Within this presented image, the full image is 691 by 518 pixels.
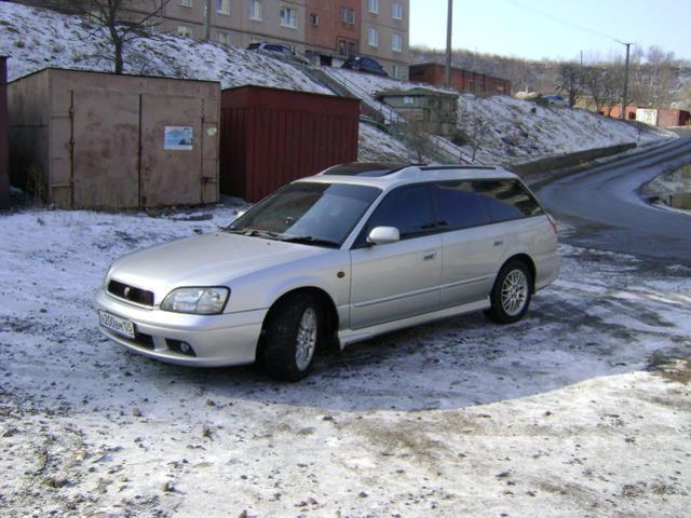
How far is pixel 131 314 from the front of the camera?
5102 mm

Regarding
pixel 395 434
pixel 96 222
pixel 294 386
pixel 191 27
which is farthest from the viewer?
pixel 191 27

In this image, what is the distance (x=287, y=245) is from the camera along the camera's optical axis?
5.62 m

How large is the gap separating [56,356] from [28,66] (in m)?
17.0

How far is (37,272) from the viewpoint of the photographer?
26.2 ft

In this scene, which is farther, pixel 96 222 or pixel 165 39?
pixel 165 39

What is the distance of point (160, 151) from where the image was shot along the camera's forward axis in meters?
12.7

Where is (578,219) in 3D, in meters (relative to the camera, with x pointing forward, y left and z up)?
(18.28, -6.06, 1.03)

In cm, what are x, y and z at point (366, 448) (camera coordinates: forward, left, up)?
(416, -12, -112)

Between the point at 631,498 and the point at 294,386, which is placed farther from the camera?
the point at 294,386

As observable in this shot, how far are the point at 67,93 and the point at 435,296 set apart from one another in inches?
315

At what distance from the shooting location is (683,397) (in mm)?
5145

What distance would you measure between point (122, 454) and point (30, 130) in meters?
9.94

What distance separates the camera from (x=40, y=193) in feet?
38.8

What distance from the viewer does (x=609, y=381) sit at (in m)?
5.47

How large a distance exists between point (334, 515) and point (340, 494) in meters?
0.22

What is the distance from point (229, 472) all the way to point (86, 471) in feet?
2.48

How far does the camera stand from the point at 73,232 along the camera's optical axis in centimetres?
992

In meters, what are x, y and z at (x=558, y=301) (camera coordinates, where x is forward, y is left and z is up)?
(8.33, -2.53, -0.51)

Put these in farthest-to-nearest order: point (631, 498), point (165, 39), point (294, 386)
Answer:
point (165, 39) > point (294, 386) > point (631, 498)

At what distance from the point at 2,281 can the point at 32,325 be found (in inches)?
61.4

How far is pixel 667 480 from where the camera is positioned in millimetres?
3832

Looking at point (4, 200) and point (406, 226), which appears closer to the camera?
point (406, 226)
